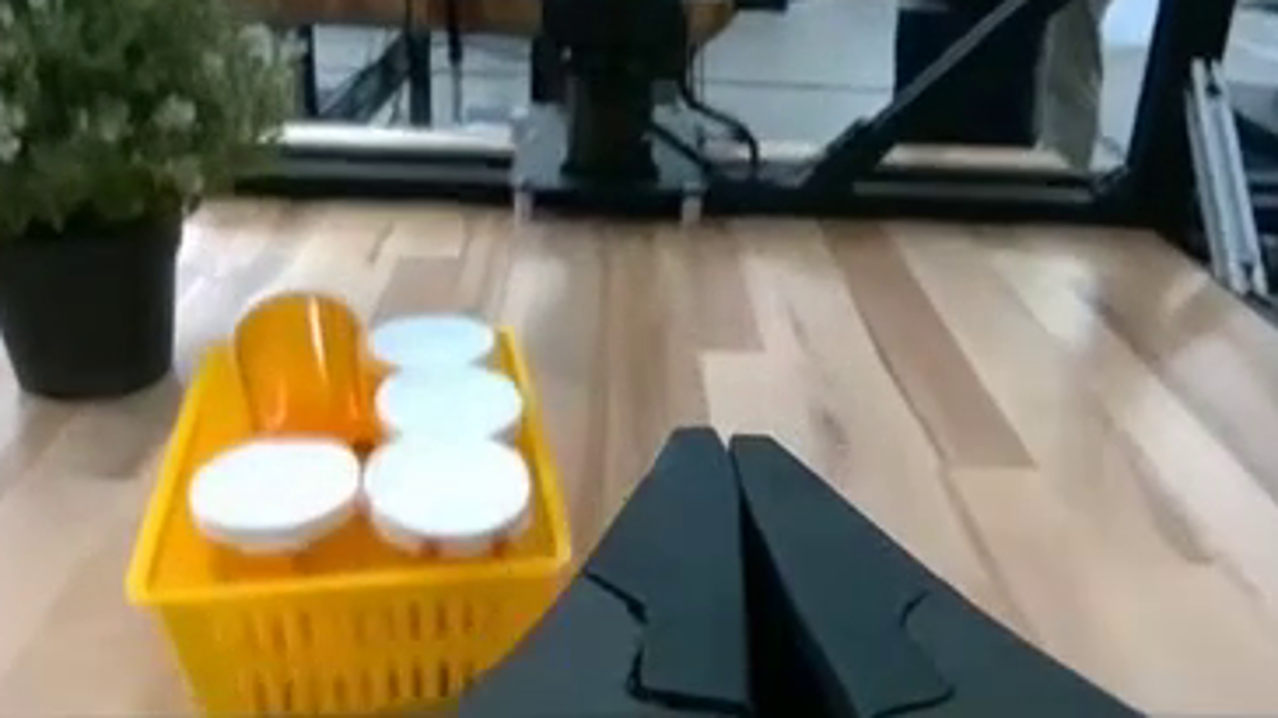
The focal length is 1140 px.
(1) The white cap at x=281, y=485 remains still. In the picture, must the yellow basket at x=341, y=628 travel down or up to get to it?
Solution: up
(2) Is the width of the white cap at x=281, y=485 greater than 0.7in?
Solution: Yes
